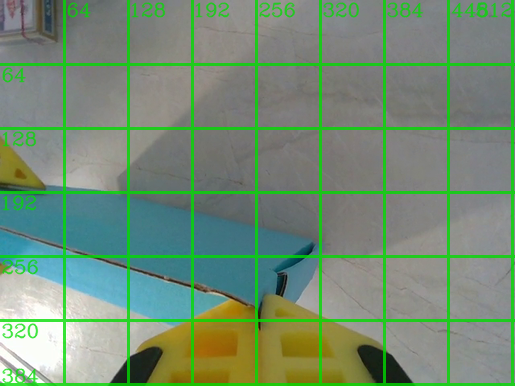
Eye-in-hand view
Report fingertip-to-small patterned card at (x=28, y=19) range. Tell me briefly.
About 33.6 centimeters.
